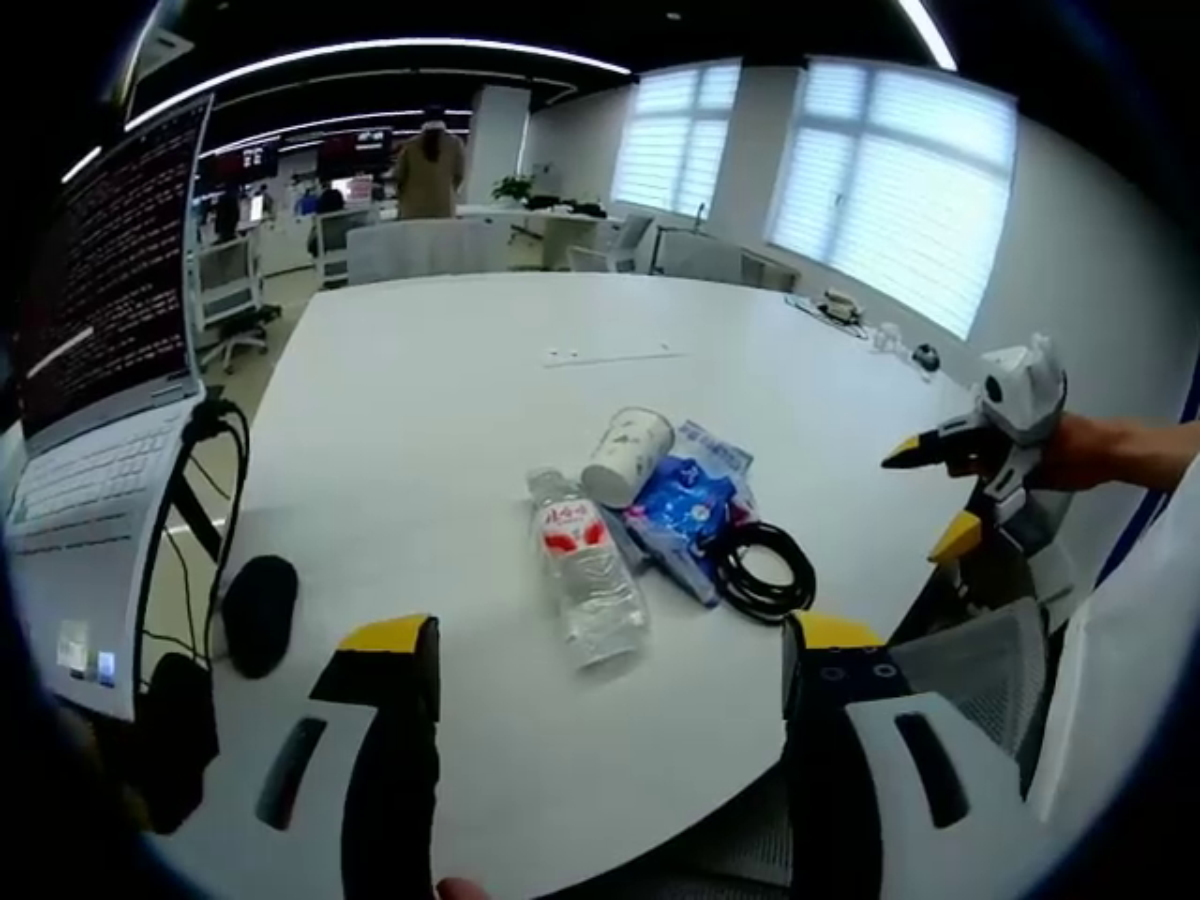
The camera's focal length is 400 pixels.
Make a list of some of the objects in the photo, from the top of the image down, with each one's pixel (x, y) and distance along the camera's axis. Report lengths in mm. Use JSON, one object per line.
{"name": "green potted plant", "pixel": [514, 190], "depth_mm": 2925}
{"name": "gray mesh chair", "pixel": [332, 229], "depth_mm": 1729}
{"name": "gray mesh chair", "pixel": [402, 248], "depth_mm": 900}
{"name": "gray mesh chair", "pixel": [623, 252], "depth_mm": 2598}
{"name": "gray mesh chair", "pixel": [685, 254], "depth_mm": 1755}
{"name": "white paper cup", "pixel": [636, 439], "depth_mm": 347}
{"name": "blue plastic package", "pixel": [692, 494], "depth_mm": 382}
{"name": "black coiled cable", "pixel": [762, 602], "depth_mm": 299}
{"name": "clear plastic bottle", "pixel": [602, 608], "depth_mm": 264}

